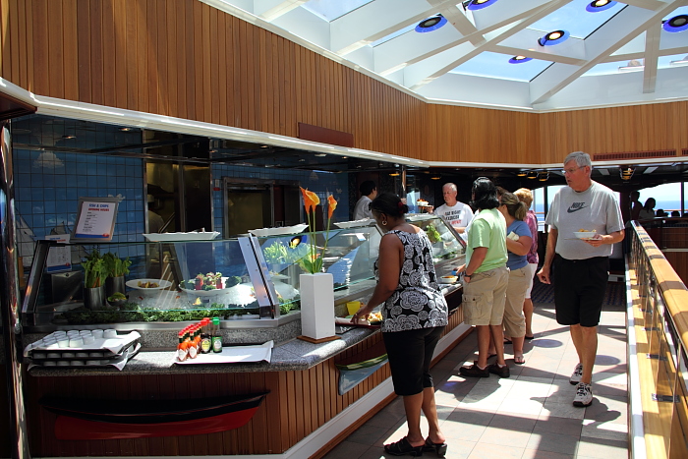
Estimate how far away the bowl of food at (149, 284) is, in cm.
321.1
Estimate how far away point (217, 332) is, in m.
2.924
